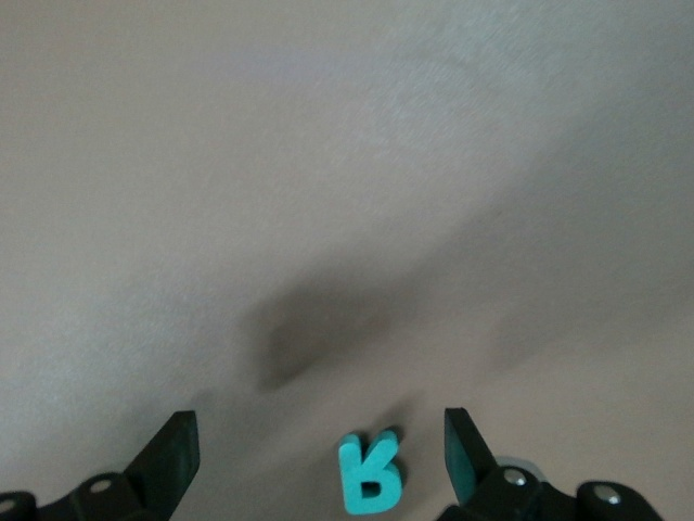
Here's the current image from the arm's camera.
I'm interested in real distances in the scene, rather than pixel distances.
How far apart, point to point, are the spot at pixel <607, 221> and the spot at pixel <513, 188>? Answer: 43 millimeters
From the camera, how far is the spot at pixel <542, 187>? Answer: 175 millimeters
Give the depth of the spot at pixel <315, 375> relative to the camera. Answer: 185 millimeters
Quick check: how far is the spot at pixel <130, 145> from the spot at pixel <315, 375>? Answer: 124 millimeters
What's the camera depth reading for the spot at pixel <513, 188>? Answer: 175 millimeters
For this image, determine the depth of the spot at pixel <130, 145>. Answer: 173 millimeters
